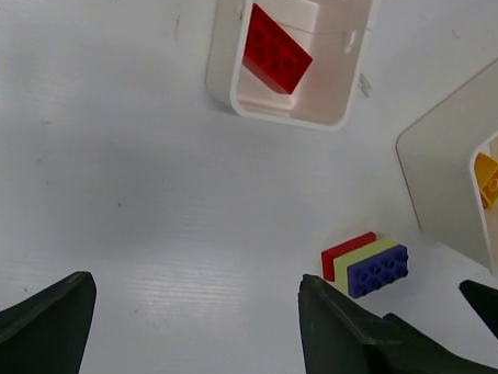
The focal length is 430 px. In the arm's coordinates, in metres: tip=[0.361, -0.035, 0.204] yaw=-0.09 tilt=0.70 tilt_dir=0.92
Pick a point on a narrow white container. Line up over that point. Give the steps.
Narrow white container: at (324, 7)
Going straight down, the gripper lands at: (93, 185)
Offset right in the picture: about 0.181 m
Offset up in the picture: about 0.131 m
Picture right, in the arm's axes = (cos(yaw), sin(yaw)) = (cos(-0.09), sin(-0.09)) = (0.996, -0.090)
Picture up, in the arm's axes = (-sin(yaw), cos(yaw)) = (0.090, 0.996)
Move = offset right * picture right + offset up * picture up = 0.181 * (0.996, -0.090) + 0.131 * (0.090, 0.996) = (0.192, 0.114) m
New position = tip + move = (0.361, -0.035) + (0.192, 0.114) = (0.553, 0.079) m
Length of the move = sqrt(0.192^2 + 0.114^2) = 0.223 m
Lined up already (within 0.02 m)? 0.223 >= 0.02, so no
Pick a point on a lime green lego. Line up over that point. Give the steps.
Lime green lego: at (383, 245)
Going straight down, the gripper lands at: (93, 185)
Offset right in the picture: about 0.264 m
Offset up in the picture: about -0.072 m
Picture right, in the arm's axes = (cos(yaw), sin(yaw)) = (cos(-0.09), sin(-0.09)) = (0.996, -0.090)
Picture up, in the arm's axes = (-sin(yaw), cos(yaw)) = (0.090, 0.996)
Move = offset right * picture right + offset up * picture up = 0.264 * (0.996, -0.090) + (-0.072) * (0.090, 0.996) = (0.256, -0.095) m
New position = tip + move = (0.361, -0.035) + (0.256, -0.095) = (0.617, -0.130) m
Length of the move = sqrt(0.256^2 + (-0.095)^2) = 0.273 m
Lined up already (within 0.02 m)? 0.273 >= 0.02, so no
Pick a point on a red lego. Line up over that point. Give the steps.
Red lego: at (275, 58)
Going straight down, the gripper lands at: (93, 185)
Offset right in the picture: about 0.130 m
Offset up in the picture: about 0.090 m
Picture right, in the arm's axes = (cos(yaw), sin(yaw)) = (cos(-0.09), sin(-0.09)) = (0.996, -0.090)
Picture up, in the arm's axes = (-sin(yaw), cos(yaw)) = (0.090, 0.996)
Move = offset right * picture right + offset up * picture up = 0.130 * (0.996, -0.090) + 0.090 * (0.090, 0.996) = (0.138, 0.078) m
New position = tip + move = (0.361, -0.035) + (0.138, 0.078) = (0.499, 0.043) m
Length of the move = sqrt(0.138^2 + 0.078^2) = 0.159 m
Lined up already (within 0.02 m)? 0.159 >= 0.02, so no
